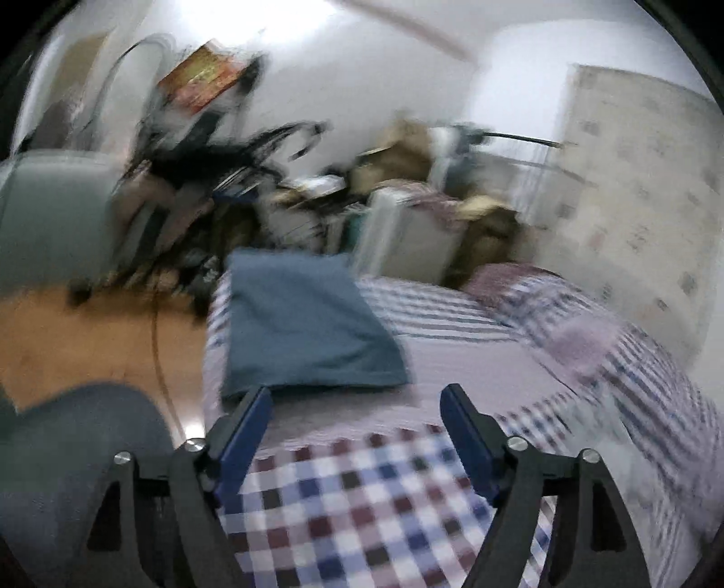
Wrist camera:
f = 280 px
Question: I'd like to know which is nearer the camera: the surface at x=310, y=367 or the surface at x=299, y=541.
Answer: The surface at x=299, y=541

Question: I'd like to know which is nearer the camera: the surface at x=354, y=113 or the surface at x=233, y=504.
Answer: The surface at x=233, y=504

Question: I'd like to know which is nearer the camera: the surface at x=208, y=294 or the surface at x=506, y=96.
Answer: The surface at x=208, y=294

Question: Estimate how far from the lens the surface at x=565, y=379 is. (in cm)
Answer: About 64.0 centimeters

Question: I need the actual distance from the surface at x=565, y=379 to the surface at x=299, y=541, not the on-screen one. (in cm)
Answer: About 80.6 centimeters

